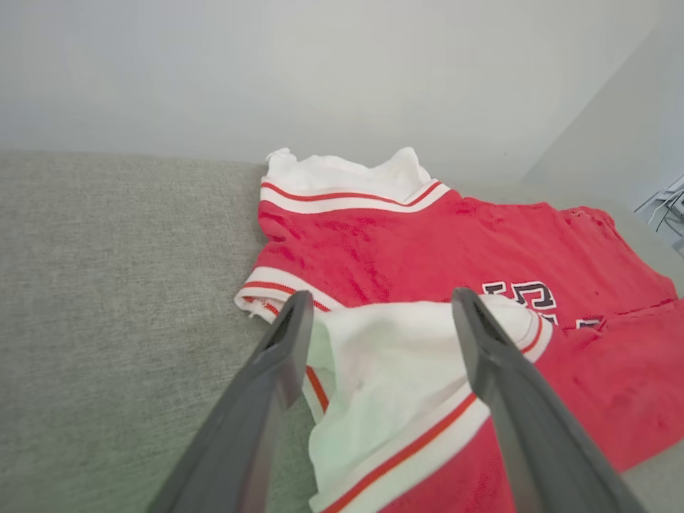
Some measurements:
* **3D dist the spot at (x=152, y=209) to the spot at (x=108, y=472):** 140 mm
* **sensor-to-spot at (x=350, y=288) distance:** 223 mm
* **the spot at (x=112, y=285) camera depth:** 184 mm
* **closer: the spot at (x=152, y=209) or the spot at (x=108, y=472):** the spot at (x=108, y=472)
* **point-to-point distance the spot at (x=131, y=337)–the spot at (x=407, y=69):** 370 mm
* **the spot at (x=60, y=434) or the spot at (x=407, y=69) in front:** the spot at (x=60, y=434)
